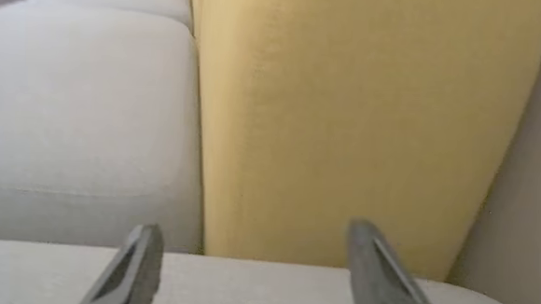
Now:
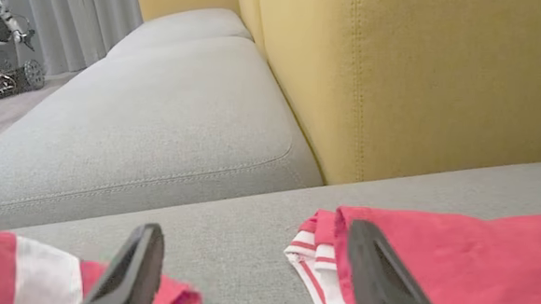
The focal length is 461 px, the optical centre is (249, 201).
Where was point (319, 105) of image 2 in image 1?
[212, 147]
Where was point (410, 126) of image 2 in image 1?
[290, 203]
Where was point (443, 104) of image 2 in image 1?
[327, 190]
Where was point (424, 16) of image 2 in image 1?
[326, 100]
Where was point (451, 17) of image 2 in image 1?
[353, 108]
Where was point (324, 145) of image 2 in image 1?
[207, 189]
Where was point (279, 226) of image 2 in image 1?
out of view
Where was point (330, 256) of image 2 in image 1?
out of view
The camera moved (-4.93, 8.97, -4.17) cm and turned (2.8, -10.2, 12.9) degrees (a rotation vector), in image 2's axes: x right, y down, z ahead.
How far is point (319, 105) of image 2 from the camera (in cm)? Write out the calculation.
In image 1: (212, 147)
Lens distortion: small
With the camera's turn undone = (212, 147) rotated by (-2.8, 10.2, -12.9) degrees = (285, 170)
Parallax in y = 170 - 105 = 65 px
Pixels from centre = 170 - 201 = -31 px
Depth = (focal length · move down - pixels from centre · move ahead) / parallax = (461 · 8.97 - (-31) · (-4.17)) / 65 = (4135.17 - 129.27) / 65 = 4005.9 / 65 = 61.6 cm
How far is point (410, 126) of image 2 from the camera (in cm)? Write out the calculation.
In image 1: (290, 203)
Lens distortion: small
With the camera's turn undone = (290, 203) rotated by (-2.8, 10.2, -12.9) degrees = (376, 207)
Parallax in y = 207 - 126 = 81 px
Pixels from centre = 207 - 201 = 6 px
Depth = (focal length · move down - pixels from centre · move ahead) / parallax = (461 · 8.97 - 6 · (-4.17)) / 81 = (4135.17 - (-25.02)) / 81 = 4160.19 / 81 = 51.4 cm
